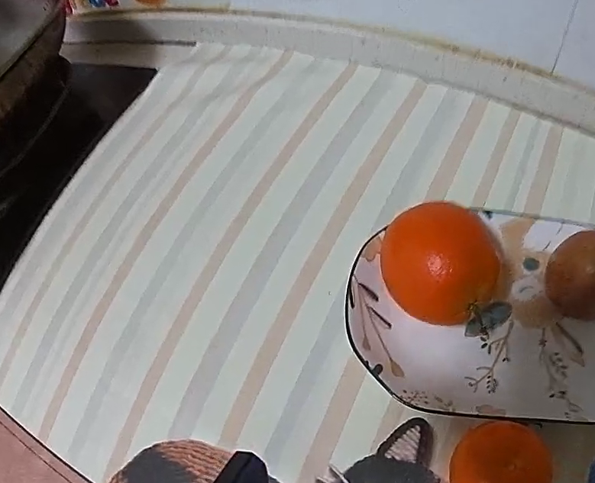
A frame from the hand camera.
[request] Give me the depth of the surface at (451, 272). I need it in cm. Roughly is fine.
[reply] around 26 centimeters
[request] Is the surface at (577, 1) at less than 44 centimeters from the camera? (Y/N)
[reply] Y
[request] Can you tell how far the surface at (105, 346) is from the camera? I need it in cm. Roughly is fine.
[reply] around 36 centimeters
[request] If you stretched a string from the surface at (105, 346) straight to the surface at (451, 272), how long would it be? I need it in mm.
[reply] around 280 millimeters
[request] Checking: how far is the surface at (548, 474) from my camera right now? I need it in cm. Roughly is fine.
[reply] around 22 centimeters
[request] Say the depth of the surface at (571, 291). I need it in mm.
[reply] around 264 millimeters
